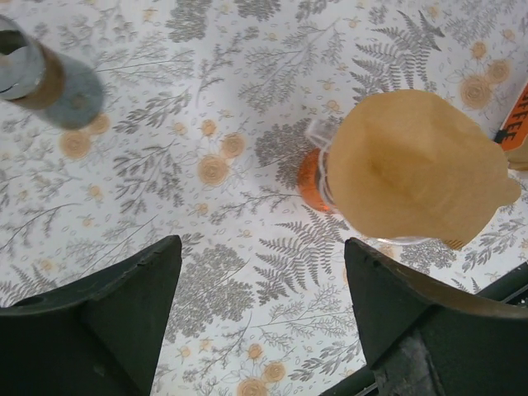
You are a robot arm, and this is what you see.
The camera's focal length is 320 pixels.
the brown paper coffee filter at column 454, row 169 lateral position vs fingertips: right by 12.6 cm
